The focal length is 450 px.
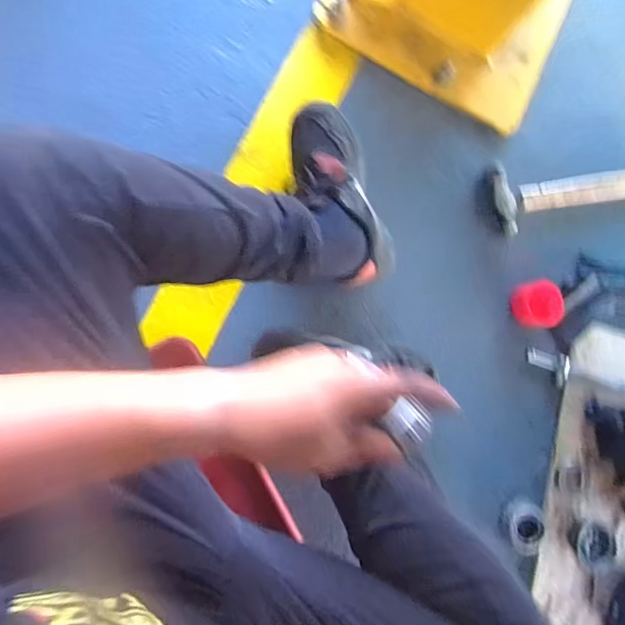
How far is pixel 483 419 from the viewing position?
0.74 m

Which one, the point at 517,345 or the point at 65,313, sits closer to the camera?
the point at 65,313

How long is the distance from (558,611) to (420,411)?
64.5 cm

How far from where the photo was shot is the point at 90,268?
39.7 centimetres

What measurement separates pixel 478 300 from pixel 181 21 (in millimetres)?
662

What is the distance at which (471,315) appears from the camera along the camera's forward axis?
733 mm

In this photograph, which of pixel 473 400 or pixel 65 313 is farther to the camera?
pixel 473 400

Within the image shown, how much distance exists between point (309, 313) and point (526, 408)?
1.275ft

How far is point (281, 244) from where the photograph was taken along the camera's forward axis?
0.52 metres

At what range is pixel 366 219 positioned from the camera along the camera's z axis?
60.7cm

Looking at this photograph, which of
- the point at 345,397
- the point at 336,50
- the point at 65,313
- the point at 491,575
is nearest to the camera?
the point at 345,397

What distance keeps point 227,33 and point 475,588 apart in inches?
32.30

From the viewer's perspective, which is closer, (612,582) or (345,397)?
(345,397)

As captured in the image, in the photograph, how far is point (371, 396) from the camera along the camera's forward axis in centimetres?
29.3

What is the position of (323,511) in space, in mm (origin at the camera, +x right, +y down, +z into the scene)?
(16, 272, 651)

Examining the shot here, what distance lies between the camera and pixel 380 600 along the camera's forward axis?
46.4 centimetres

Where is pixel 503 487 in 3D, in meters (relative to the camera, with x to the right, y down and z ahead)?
(0.304, 0.273, 0.730)

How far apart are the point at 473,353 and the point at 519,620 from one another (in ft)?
1.22

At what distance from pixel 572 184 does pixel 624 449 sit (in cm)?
44.8

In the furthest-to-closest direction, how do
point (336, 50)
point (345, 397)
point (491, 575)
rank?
point (336, 50) → point (491, 575) → point (345, 397)

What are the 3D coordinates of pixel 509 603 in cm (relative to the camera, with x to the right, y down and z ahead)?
(19.2, 28.0, 45.7)

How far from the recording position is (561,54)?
28.63 inches

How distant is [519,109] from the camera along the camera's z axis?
741 mm
